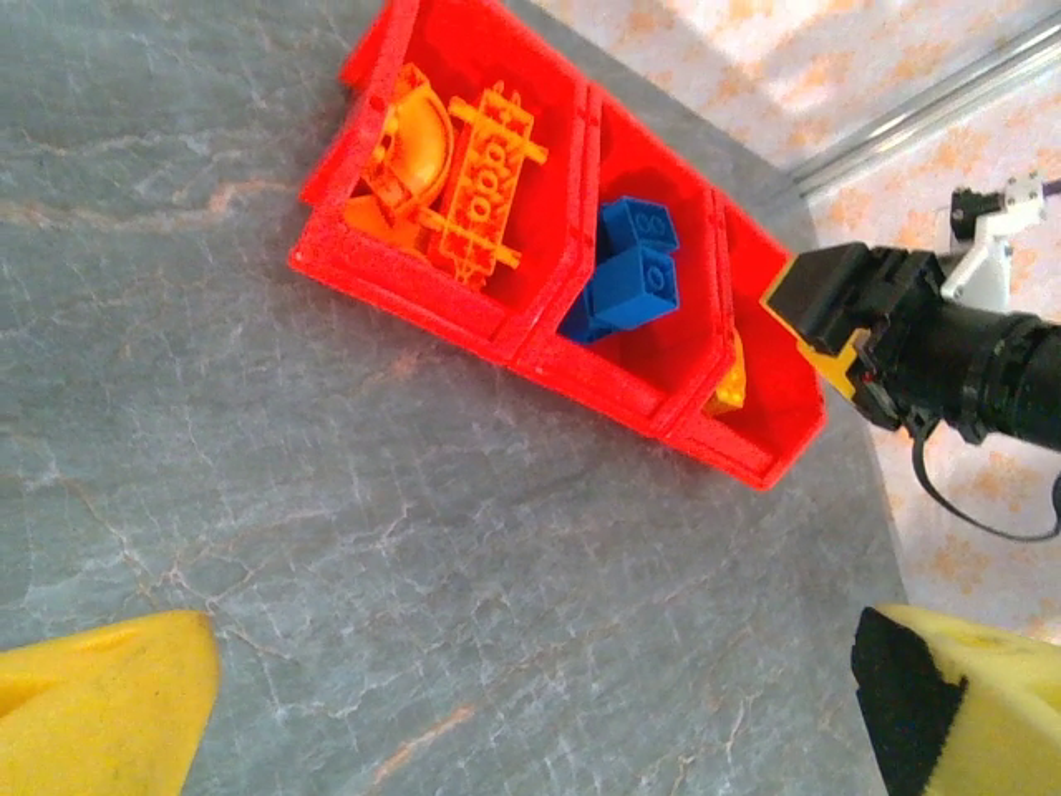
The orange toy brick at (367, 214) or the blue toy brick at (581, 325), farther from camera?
The farther one is the blue toy brick.

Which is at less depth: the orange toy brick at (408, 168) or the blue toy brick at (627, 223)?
The orange toy brick is the nearer one.

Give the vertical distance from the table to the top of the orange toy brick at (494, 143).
Its top is 6.4 centimetres up.

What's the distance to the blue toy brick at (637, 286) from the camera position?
Estimated at 36.2 centimetres.

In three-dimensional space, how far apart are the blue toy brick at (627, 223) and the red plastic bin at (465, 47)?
I get 13.8 centimetres.

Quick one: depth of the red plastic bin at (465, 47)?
35.8 centimetres from the camera.

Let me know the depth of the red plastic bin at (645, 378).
I'd estimate 41.6 centimetres.

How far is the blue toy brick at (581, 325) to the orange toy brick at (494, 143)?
Just about 11.5 centimetres.

